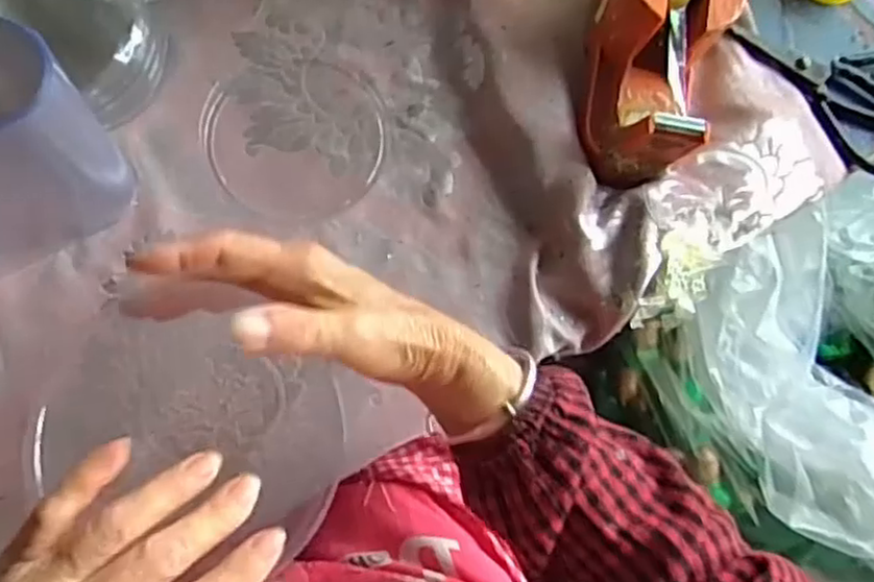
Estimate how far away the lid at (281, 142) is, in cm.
49.2
